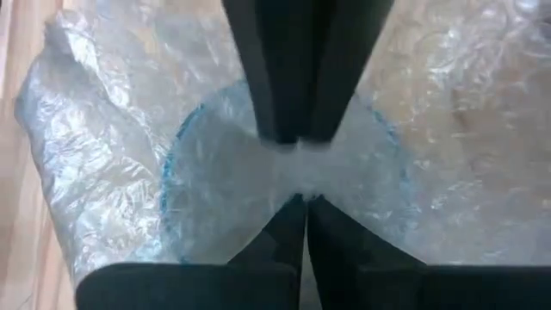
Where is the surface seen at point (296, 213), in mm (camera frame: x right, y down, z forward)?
(6, 17, 85)

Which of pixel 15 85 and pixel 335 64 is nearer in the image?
pixel 335 64

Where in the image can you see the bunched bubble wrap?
(293, 148)

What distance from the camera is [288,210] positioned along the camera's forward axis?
0.09m

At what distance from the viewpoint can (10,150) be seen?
0.21 metres

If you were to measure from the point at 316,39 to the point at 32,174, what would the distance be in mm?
243

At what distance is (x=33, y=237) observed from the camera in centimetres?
19.2

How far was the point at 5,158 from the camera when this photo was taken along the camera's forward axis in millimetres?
208

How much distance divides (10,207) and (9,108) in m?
0.08

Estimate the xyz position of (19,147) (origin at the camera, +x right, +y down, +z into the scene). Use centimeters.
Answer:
(-19.5, -0.7, 21.0)

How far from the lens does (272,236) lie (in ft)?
0.23

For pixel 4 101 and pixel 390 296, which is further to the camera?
pixel 4 101

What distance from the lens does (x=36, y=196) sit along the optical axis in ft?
0.66

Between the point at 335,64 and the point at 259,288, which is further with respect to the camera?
the point at 335,64

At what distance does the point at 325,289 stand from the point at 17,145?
0.832 ft

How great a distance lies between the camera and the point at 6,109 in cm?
21.9

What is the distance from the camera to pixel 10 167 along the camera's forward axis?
0.675 feet

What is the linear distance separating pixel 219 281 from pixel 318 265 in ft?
0.19
